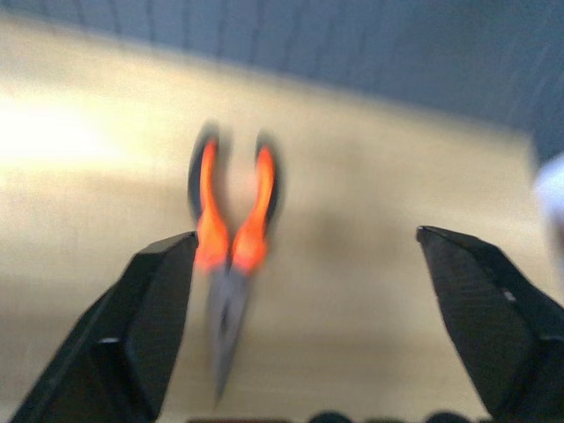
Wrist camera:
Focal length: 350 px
Operator: Tell me the distance from the viewpoint to the spot at 63,70. (in inches)
Robot: Approximately 9.3 inches.
Operator: Is the spot at 241,369 nearer the camera than the spot at 258,68, or is it the reverse?
Robot: The spot at 241,369.
Operator: How far into the scene is the spot at 292,124, counting from the camera? (in inches)
Robot: Approximately 10.5 inches.
Operator: What depth would a depth sensor at the camera report for the spot at 54,185? (in inches)
Robot: Approximately 8.1 inches.
Operator: What depth would a depth sensor at the camera report for the spot at 256,300? (in inches)
Robot: Approximately 8.2 inches.
Operator: So how far away from us is the spot at 266,111 in this picture? (in inches)
Robot: Approximately 10.5 inches.
Operator: Report the point-to-point distance between the spot at 266,111 and the spot at 258,68. (in inches)
Robot: Approximately 1.6 inches.
